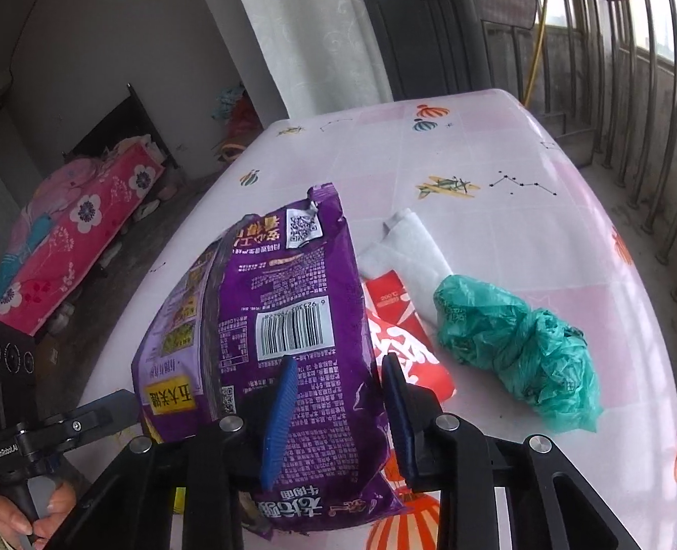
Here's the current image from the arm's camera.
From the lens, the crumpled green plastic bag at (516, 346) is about 138 millimeters away.
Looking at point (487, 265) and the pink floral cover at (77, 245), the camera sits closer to point (487, 265).
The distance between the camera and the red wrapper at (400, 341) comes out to 146 millimeters.
